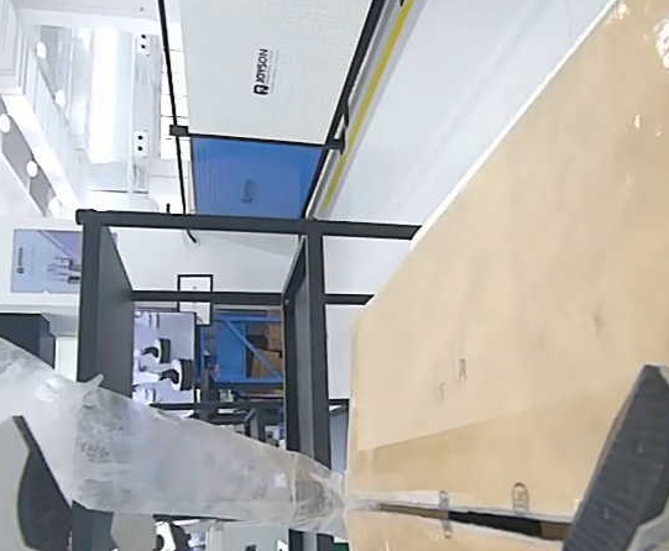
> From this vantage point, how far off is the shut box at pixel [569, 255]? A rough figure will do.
Approx. 16 cm.
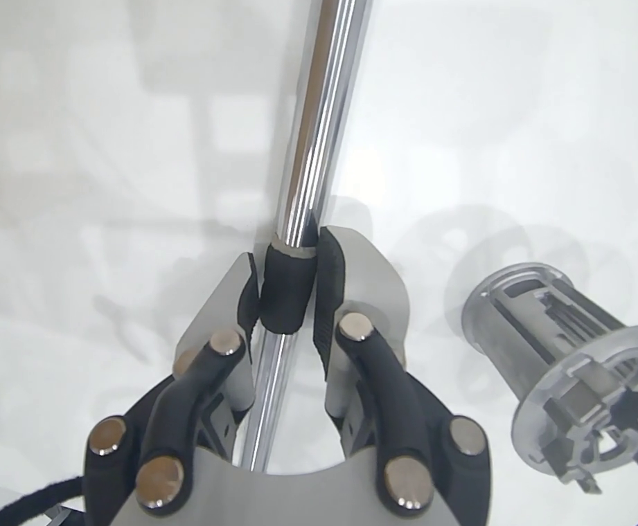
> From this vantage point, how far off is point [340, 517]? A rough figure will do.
Approx. 6 cm.
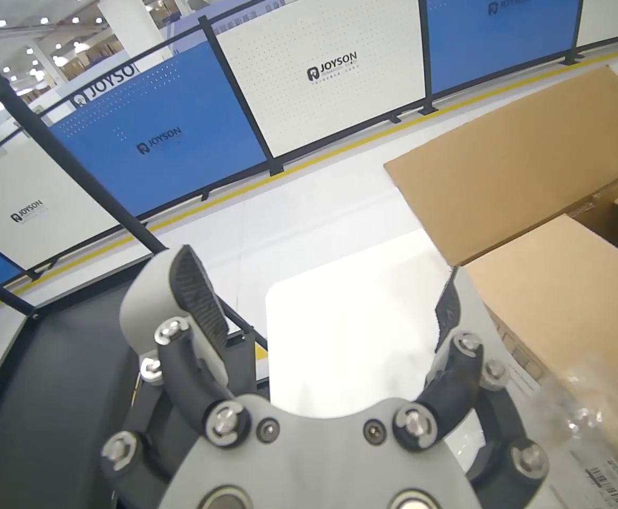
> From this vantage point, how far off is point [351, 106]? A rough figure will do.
Approx. 208 cm.
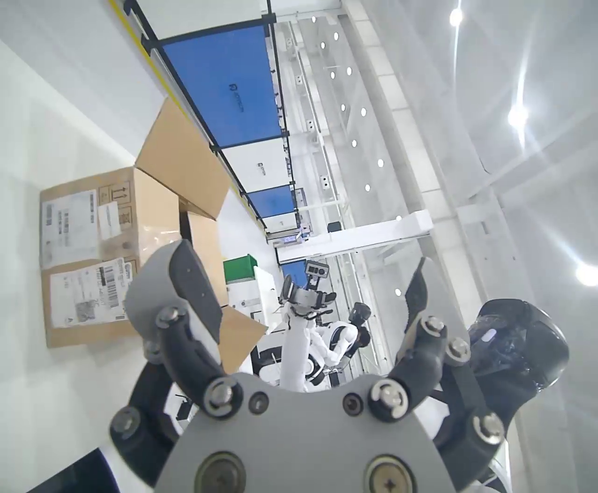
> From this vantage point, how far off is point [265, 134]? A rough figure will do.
Approx. 310 cm.
